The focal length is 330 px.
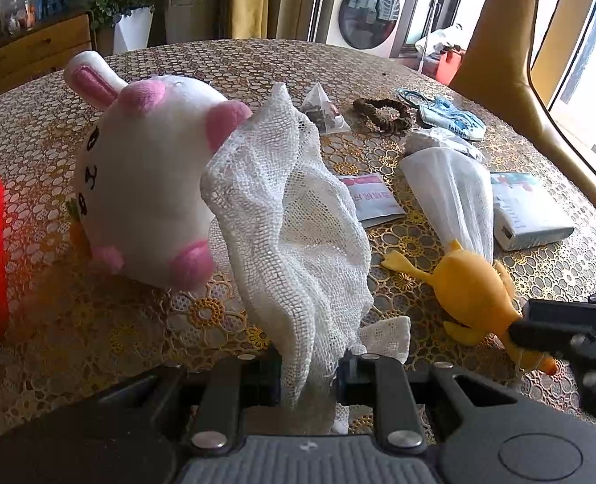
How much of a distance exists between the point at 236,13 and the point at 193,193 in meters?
1.50

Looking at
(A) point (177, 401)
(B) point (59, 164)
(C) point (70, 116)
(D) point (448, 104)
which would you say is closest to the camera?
(A) point (177, 401)

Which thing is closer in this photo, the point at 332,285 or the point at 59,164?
the point at 332,285

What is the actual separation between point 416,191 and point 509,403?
0.714 feet

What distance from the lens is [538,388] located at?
0.16 m

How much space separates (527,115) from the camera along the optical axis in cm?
59.8

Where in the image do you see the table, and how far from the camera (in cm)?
(416, 243), 23.4 cm

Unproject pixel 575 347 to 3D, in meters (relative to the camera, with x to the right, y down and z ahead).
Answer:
(0.129, 0.047, 0.109)

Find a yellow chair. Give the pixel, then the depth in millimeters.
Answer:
[511,55], 576 millimeters

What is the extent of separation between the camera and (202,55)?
1.490 ft

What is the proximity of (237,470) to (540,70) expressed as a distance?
1109 mm

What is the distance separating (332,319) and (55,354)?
0.513ft

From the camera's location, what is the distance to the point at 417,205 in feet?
0.86

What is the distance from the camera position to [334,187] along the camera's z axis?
0.14 m

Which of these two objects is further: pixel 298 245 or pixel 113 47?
pixel 113 47

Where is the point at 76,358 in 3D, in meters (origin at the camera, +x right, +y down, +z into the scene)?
(-0.122, 0.062, 0.145)

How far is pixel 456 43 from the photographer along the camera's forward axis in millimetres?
2013

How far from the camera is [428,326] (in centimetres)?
18.8

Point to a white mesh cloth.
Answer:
(293, 231)

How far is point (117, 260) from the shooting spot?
0.14 metres
